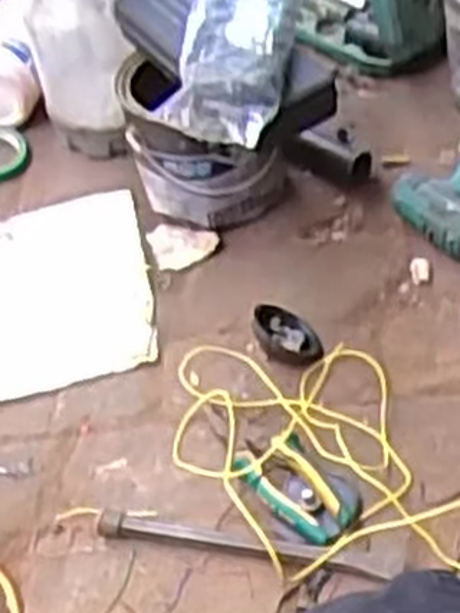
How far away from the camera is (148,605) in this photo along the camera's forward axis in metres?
0.878

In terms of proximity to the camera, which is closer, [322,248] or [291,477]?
[291,477]

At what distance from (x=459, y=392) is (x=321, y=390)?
126mm

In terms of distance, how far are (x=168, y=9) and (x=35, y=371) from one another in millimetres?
367

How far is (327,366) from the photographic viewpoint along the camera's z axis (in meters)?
1.006

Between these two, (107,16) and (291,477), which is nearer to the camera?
(291,477)

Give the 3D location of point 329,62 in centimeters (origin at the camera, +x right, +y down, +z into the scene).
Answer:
(11.6, -27.4, 128.8)

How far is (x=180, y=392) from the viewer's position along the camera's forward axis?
103.0 centimetres

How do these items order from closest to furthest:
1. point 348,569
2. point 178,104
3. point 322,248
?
1. point 348,569
2. point 178,104
3. point 322,248

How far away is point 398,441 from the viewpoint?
94.9cm

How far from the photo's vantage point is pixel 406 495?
90.7 centimetres

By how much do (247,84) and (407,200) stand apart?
0.222 meters

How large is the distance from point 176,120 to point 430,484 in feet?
1.239

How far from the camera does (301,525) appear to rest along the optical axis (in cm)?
88.1

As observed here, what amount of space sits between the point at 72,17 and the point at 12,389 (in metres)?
0.377

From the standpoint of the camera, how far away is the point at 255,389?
1.010m

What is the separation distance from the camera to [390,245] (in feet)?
3.676

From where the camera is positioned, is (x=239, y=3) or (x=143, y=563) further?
(x=239, y=3)

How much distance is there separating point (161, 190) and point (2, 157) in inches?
10.40

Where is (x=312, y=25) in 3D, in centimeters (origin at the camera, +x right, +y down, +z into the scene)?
(9.7, -31.7, 130.3)

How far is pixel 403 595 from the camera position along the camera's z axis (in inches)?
15.67

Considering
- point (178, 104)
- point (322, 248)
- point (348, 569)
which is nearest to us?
point (348, 569)

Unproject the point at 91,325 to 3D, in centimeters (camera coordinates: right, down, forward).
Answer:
(-13.5, 2.1, 109.8)
